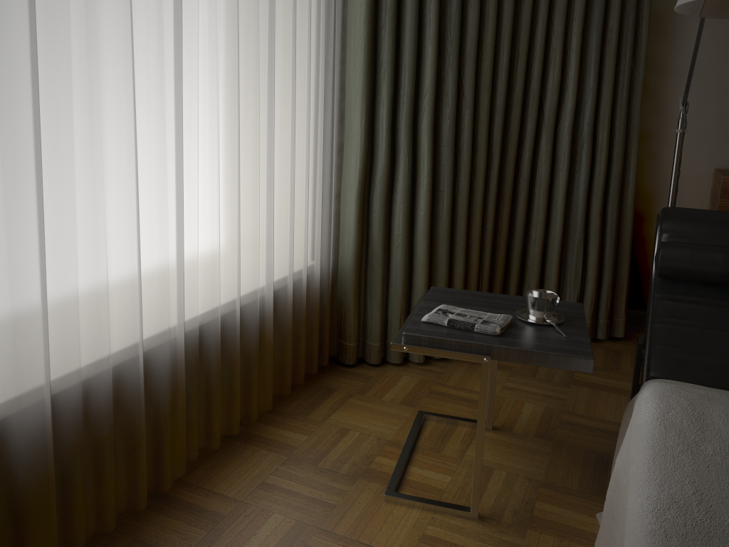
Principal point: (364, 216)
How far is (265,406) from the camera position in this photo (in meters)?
2.28

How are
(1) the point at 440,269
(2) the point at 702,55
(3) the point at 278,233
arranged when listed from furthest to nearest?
(2) the point at 702,55
(1) the point at 440,269
(3) the point at 278,233

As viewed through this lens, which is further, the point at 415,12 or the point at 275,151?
the point at 415,12

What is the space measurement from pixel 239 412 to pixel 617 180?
6.85 feet

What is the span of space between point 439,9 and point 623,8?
0.97 meters

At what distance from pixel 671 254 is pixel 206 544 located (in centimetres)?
176

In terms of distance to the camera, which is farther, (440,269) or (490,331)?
(440,269)

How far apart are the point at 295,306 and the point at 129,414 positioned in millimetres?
883

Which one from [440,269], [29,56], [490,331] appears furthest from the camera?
[440,269]

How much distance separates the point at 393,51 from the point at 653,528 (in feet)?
6.26

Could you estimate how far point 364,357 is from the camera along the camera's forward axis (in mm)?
2814

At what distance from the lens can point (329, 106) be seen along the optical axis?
2.51 meters

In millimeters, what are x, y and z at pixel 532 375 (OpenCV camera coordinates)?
(739, 700, 2772)

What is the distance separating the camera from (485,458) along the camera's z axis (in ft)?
6.92

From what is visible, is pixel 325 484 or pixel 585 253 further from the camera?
pixel 585 253

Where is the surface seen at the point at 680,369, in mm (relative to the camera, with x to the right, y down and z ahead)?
(1008, 485, 2004)

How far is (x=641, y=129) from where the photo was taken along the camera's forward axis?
3279 mm

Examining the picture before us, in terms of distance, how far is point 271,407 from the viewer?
7.55 feet

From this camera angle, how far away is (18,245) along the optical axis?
129 cm

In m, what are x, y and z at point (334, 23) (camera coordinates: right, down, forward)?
(-0.12, -0.75, 2.45)

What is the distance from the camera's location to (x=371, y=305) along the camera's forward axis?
276cm

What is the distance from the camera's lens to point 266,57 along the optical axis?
2070mm

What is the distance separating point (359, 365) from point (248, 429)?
699mm
